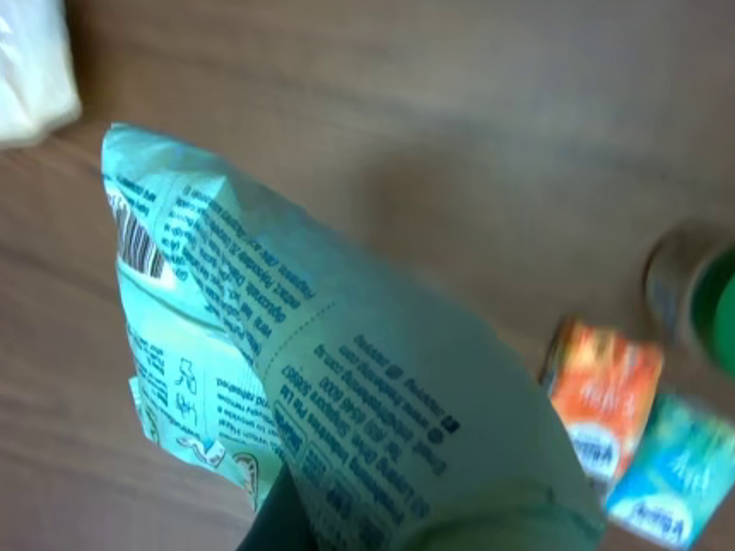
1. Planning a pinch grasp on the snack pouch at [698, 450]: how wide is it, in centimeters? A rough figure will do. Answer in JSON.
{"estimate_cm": 5}
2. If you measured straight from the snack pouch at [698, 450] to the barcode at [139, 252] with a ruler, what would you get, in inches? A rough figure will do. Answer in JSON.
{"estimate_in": 12}
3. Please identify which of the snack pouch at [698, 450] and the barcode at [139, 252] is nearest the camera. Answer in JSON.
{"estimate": "barcode"}
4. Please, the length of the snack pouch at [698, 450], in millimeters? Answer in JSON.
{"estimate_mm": 75}
